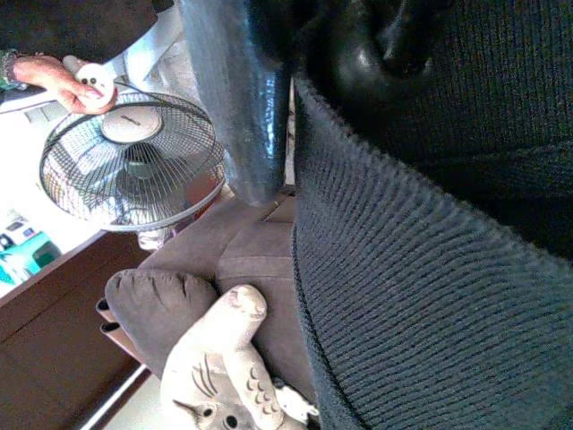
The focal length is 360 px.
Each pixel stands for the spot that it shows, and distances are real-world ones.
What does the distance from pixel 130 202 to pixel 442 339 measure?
0.599m

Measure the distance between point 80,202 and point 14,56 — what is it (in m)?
0.220

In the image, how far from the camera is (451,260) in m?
0.057

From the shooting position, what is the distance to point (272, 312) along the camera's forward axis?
21.46 inches

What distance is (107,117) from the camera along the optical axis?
55.6 cm

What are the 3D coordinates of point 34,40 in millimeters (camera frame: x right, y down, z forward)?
(-409, -291, 571)

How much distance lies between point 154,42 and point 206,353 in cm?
69.6

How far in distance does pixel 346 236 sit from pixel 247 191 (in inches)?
1.11

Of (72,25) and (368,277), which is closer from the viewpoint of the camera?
(368,277)

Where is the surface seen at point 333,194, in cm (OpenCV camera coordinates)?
(0.8, -0.5, 6.5)

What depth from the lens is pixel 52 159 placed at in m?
0.577

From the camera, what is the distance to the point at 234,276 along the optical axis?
59.5 cm

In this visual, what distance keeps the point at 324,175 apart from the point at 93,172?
24.82 inches

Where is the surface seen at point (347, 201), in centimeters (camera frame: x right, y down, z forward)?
(1.1, -0.3, 6.2)

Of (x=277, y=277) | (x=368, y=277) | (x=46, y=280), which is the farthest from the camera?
(x=46, y=280)

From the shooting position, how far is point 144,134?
1.863 feet

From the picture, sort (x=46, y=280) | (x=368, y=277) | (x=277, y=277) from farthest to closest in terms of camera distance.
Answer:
(x=46, y=280)
(x=277, y=277)
(x=368, y=277)

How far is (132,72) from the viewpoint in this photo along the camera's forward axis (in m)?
0.874

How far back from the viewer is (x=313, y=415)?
1.791 ft

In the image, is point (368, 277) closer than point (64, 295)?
Yes

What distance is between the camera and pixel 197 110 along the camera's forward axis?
630mm

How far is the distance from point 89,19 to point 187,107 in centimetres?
23.1

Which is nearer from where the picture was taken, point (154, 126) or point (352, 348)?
point (352, 348)
